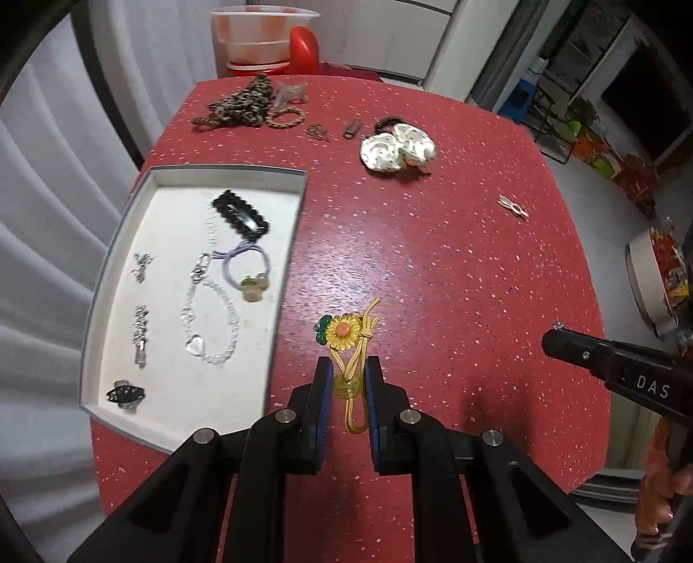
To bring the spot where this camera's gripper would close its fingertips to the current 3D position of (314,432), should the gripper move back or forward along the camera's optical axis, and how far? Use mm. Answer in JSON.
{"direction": "back", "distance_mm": 55}

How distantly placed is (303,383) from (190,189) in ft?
0.858

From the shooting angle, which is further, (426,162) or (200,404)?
(426,162)

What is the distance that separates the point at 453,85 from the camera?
1.217m

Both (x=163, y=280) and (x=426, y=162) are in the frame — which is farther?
(x=426, y=162)

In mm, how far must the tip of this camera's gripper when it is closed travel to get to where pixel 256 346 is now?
128

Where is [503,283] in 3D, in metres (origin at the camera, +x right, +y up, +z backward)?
(0.193, 0.015, -0.295)

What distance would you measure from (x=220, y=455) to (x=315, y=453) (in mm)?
30

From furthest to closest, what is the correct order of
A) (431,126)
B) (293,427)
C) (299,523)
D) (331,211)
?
(431,126)
(331,211)
(299,523)
(293,427)

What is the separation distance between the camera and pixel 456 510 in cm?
4.3

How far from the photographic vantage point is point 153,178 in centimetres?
24.4

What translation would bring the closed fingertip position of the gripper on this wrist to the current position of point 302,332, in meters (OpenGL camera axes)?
(-0.042, 0.001, -0.112)

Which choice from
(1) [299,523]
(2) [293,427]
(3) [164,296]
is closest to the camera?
(2) [293,427]

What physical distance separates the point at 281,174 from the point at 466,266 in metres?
0.233

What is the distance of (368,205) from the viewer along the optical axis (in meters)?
0.297

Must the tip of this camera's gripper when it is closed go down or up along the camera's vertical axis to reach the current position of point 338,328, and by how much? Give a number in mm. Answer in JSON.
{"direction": "up", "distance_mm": 19}

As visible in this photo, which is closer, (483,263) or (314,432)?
(314,432)

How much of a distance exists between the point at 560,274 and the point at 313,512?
0.456 m

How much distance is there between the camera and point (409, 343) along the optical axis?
25.4 centimetres

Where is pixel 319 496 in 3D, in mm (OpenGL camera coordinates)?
(-27, -186, -196)

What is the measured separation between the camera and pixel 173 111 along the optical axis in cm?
49.2

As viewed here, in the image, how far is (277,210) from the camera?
0.273 m

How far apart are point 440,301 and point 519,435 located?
0.193 metres

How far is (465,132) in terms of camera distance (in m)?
0.391

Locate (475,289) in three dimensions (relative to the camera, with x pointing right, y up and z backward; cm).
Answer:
(14.6, 0.7, -28.5)

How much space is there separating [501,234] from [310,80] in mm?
433

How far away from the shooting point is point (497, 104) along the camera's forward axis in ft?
3.756
